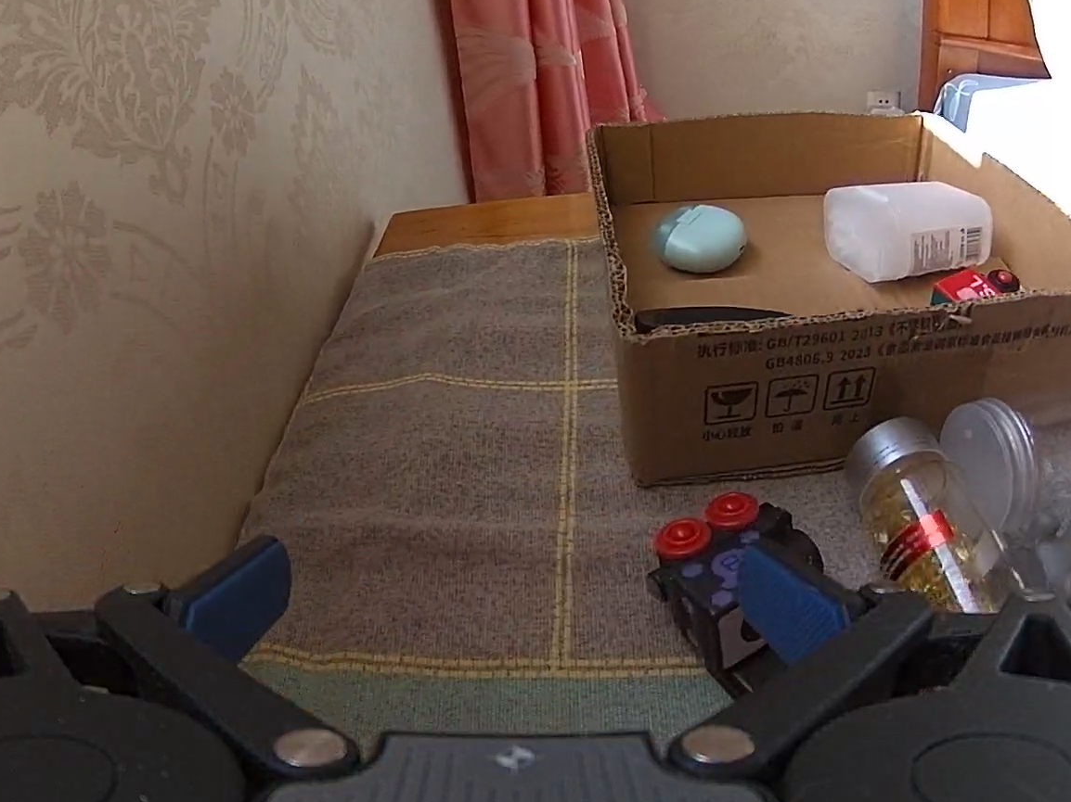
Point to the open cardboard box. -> <875, 362>
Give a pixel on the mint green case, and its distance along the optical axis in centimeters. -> <699, 238>, 36.5 centimetres
